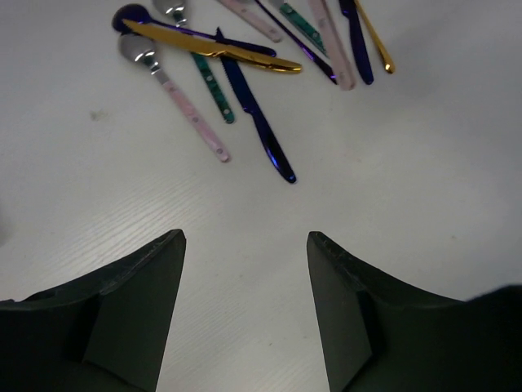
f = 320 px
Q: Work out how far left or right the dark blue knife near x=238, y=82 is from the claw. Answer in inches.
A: 0.7 inches left
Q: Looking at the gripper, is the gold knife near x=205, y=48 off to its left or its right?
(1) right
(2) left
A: (2)
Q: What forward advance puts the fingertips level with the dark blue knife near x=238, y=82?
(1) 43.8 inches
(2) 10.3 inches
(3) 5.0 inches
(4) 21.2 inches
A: (2)
